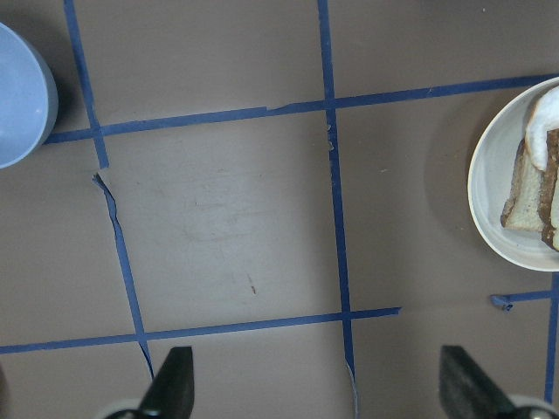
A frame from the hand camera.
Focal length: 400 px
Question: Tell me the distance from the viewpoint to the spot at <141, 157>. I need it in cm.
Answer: The spot at <141, 157> sits about 42.1 cm away.

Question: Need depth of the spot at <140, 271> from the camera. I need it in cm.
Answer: Approximately 45.3 cm.

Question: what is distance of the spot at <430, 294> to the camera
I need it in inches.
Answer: Close to 18.2 in.

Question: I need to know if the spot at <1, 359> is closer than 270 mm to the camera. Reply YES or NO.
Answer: NO

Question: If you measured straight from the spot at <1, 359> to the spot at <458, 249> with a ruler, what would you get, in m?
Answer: It's about 0.548 m.

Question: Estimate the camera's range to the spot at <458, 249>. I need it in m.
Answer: It's 0.448 m away.

